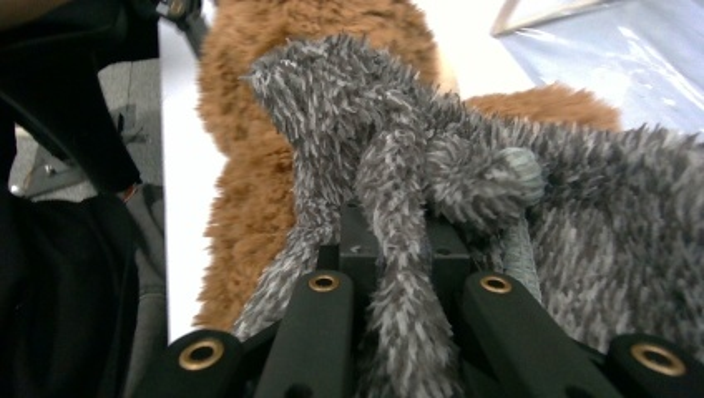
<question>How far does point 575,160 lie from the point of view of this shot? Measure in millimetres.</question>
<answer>115</answer>
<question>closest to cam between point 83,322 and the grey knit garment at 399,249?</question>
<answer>grey knit garment at 399,249</answer>
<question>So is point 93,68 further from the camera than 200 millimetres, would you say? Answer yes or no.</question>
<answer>yes</answer>
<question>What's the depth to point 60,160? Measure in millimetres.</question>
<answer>1258</answer>
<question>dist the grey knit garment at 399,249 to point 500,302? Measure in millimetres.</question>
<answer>23</answer>
